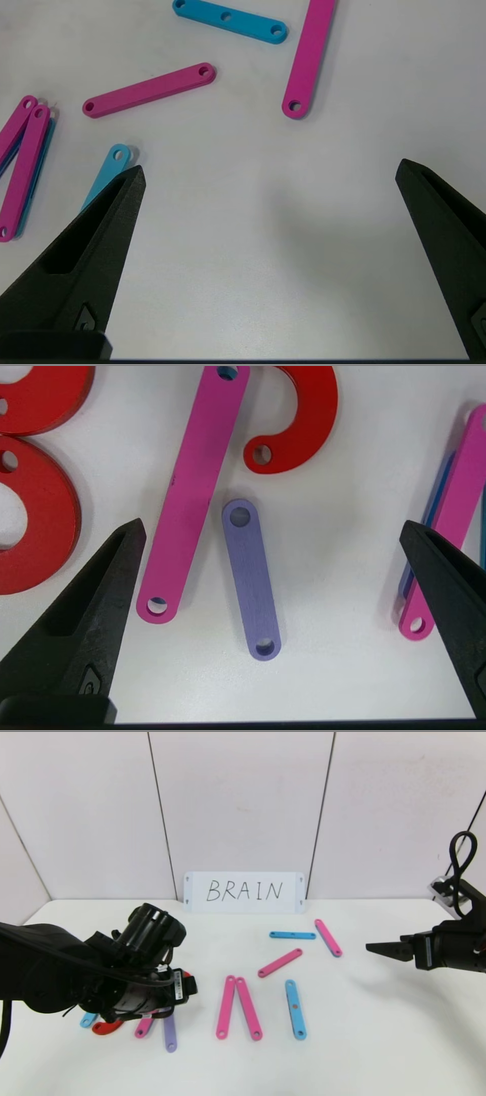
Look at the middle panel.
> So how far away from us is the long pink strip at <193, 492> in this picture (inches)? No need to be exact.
6 in
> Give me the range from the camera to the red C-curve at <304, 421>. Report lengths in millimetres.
154 mm
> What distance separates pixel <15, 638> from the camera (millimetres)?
164 mm
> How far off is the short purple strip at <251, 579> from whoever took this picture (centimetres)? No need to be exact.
17 cm
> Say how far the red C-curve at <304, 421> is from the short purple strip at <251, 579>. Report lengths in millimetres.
81 mm
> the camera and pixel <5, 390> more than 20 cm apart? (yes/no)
no
